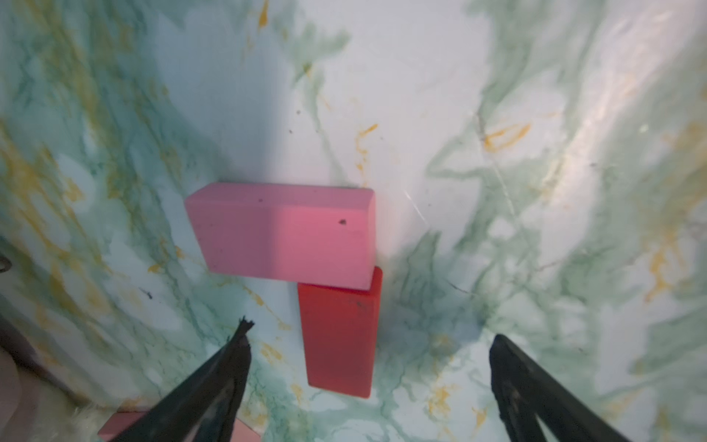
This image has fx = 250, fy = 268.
Q: On which side, left or right, of the fingers is the red block @ 339,336? Return JSON.
A: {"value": "left"}
Q: On which side, left or right, of the fingers is the pink block @ 282,233? Return JSON.
A: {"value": "left"}
